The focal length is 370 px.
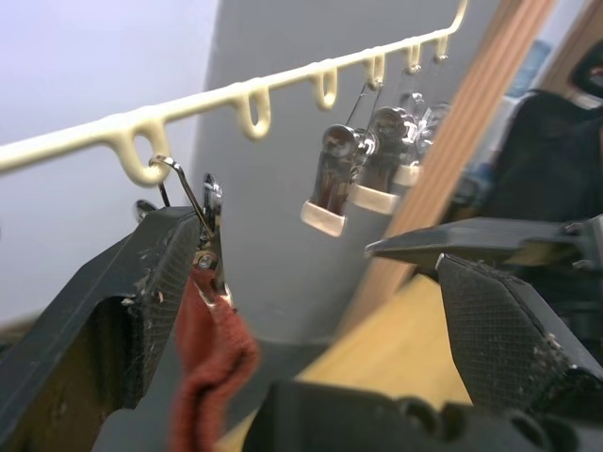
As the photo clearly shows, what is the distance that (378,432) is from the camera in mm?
52

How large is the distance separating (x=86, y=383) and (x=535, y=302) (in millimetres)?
87

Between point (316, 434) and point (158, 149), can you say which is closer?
point (316, 434)

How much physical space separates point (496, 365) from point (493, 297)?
0.01 m

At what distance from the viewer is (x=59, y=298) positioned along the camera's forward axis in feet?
0.21

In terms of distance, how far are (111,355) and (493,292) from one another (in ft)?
0.26

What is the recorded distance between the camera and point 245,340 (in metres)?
0.18

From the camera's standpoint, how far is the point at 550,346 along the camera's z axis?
0.220ft

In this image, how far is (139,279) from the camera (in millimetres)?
66

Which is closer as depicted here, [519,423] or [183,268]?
[519,423]

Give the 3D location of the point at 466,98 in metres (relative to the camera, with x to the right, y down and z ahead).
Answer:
(0.170, -0.131, 0.377)

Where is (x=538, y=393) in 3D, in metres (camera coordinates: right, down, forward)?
(0.044, 0.031, 0.067)

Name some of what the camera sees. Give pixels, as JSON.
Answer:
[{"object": "rust red sock", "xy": [211, 363]}]

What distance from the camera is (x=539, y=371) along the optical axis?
6.7 centimetres

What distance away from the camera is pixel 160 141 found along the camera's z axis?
11.8 cm

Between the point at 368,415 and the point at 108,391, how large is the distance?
0.05 m

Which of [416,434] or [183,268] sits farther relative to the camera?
[183,268]

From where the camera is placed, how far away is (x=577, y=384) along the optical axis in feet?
0.21
